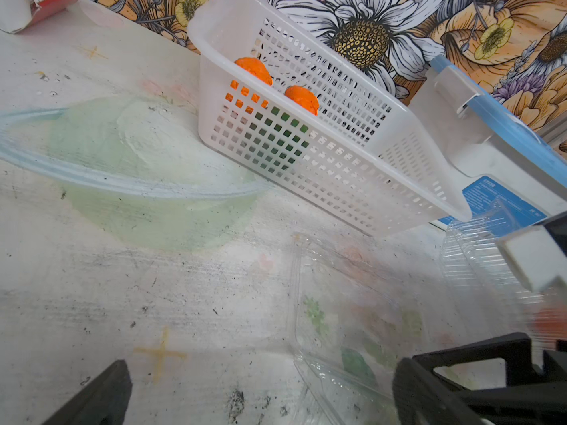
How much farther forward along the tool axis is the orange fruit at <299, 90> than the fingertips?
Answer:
Around 35.4 cm
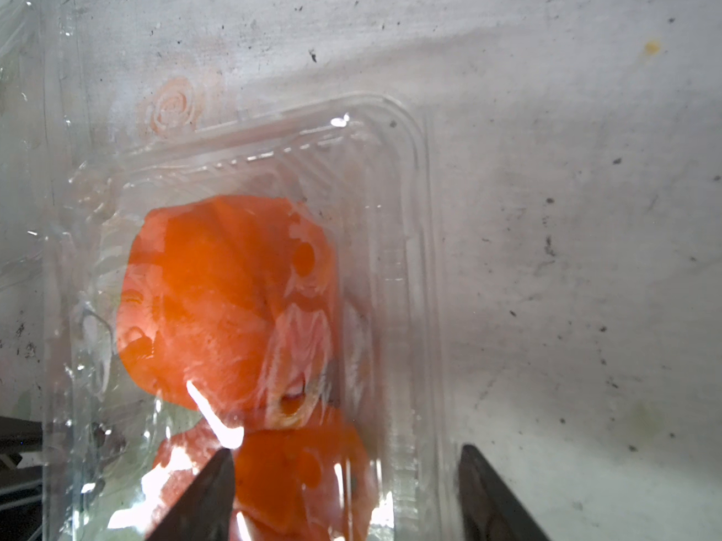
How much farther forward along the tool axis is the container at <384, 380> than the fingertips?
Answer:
Around 5.2 cm
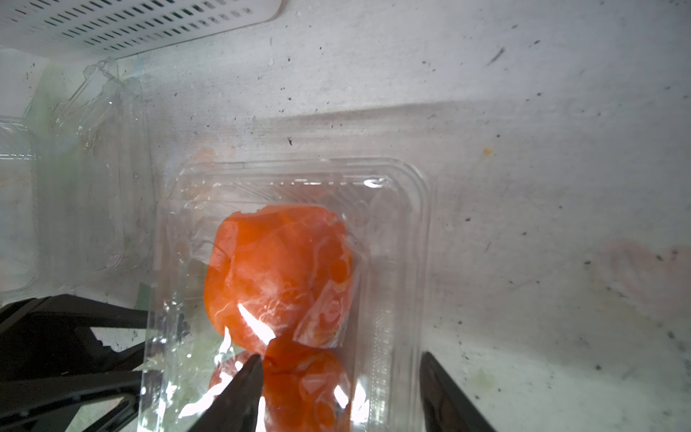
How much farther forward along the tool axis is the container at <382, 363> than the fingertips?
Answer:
Around 3.5 cm
